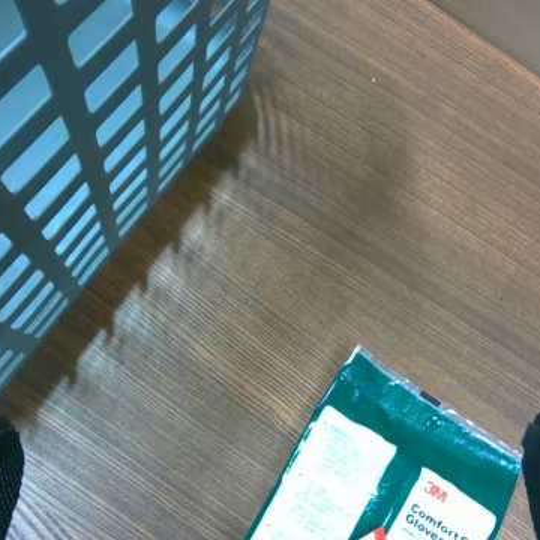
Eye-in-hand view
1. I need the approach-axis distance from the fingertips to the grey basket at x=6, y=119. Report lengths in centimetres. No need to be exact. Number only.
6
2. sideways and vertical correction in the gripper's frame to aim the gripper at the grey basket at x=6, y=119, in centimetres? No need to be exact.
left 7 / up 5
